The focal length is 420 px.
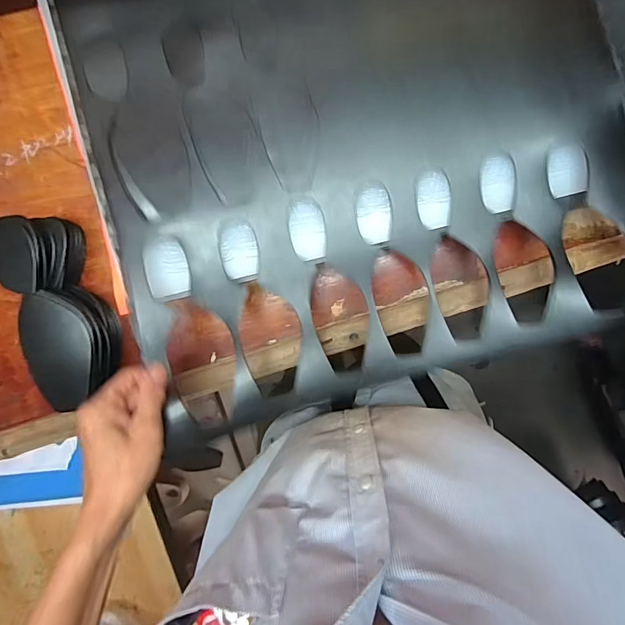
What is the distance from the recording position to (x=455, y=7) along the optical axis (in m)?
0.411

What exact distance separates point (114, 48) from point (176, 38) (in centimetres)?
6.5

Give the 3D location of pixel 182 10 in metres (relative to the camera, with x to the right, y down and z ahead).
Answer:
(-0.136, -0.325, 0.435)

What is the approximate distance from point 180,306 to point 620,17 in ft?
2.220

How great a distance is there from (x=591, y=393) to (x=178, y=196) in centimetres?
153.5

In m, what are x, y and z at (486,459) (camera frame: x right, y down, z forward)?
(0.152, 0.124, 0.359)

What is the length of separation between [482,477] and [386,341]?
0.578ft

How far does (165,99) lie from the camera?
1.495 feet

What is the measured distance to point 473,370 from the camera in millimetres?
1548

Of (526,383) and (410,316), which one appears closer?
(410,316)

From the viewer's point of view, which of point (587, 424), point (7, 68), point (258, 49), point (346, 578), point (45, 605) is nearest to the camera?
point (346, 578)

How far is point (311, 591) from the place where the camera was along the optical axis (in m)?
0.288

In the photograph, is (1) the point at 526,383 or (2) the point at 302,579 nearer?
(2) the point at 302,579

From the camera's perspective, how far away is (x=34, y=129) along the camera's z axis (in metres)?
0.521

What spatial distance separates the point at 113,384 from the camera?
17.62 inches

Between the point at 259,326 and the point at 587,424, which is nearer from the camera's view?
the point at 259,326

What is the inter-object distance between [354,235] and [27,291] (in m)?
0.340

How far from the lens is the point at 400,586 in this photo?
0.268 m

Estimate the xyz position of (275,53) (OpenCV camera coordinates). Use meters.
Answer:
(-0.038, -0.285, 0.438)

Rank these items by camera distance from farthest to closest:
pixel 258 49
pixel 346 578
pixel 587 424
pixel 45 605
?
pixel 587 424, pixel 258 49, pixel 45 605, pixel 346 578

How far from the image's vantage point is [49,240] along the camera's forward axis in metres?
0.488

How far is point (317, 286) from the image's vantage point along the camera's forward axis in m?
0.533

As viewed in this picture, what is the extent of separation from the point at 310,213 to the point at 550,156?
0.937 ft
